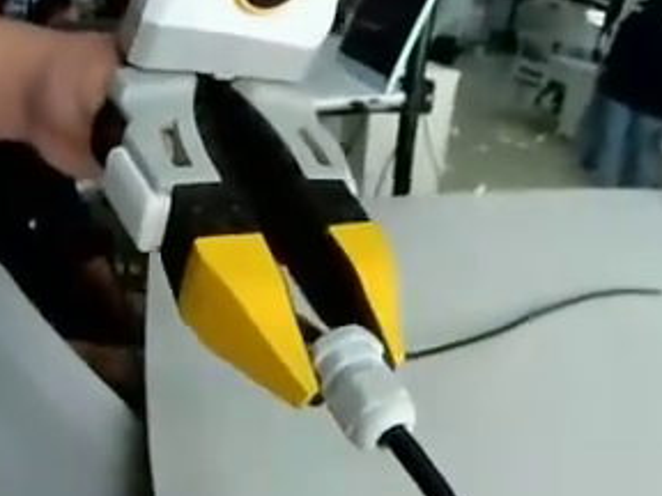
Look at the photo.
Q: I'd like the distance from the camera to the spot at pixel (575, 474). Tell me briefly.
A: Maybe 28.4 cm.
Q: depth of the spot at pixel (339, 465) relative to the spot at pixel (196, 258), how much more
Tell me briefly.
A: Looks like 18.0 cm.
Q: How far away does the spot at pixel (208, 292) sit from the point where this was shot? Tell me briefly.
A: It's roughly 12.8 cm from the lens.
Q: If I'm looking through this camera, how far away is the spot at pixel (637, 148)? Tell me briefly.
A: Roughly 258.9 cm.
